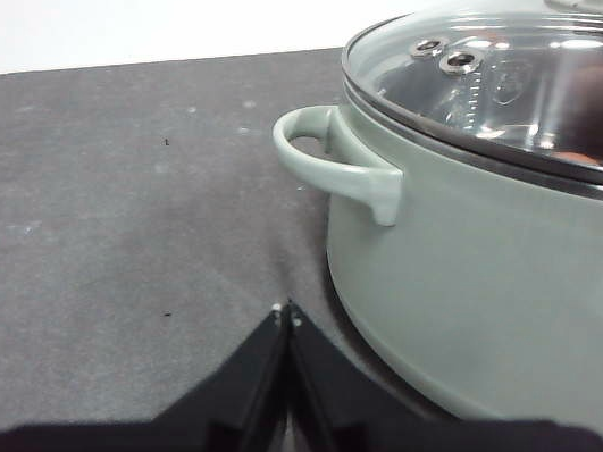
The camera is separated from point (593, 234) by 6.3 in.
From the lens, point (310, 390) is about 3.5 in away.
Between point (534, 169) and point (225, 8), the object deeper in the scene is point (225, 8).
A straight line from point (534, 169) to point (490, 165) would be 0.5 in long.
From where the picture was taken, point (490, 165) is about 6.6 in away.
By my estimate, point (557, 236) is 6.6 in from the camera.
